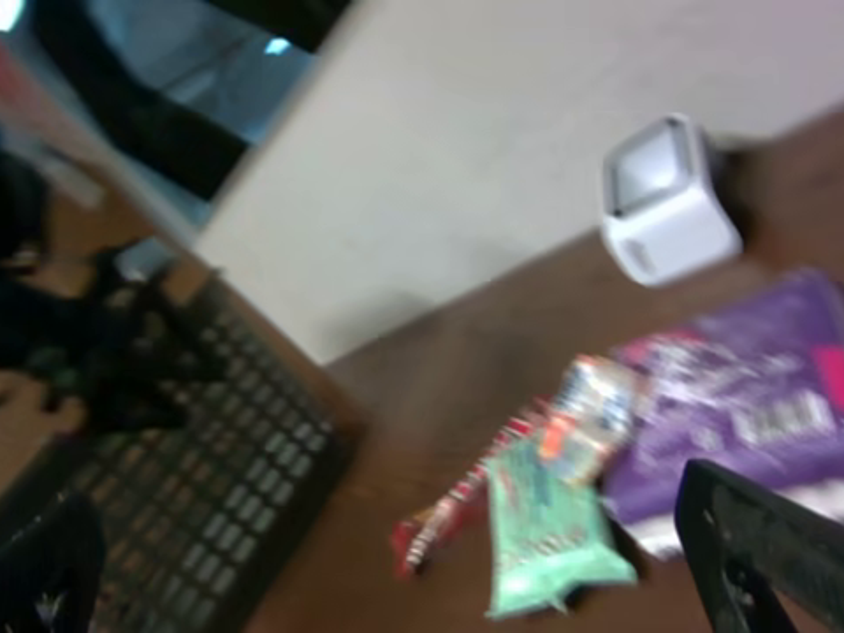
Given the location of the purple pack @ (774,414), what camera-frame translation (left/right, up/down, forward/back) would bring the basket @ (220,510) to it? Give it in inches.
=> Right 13.3in, then up 6.6in, then back 14.3in.
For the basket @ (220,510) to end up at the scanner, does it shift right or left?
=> Right.
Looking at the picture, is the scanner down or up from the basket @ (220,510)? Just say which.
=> Up.
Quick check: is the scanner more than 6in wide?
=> Nope.
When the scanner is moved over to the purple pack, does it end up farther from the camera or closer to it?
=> Closer.
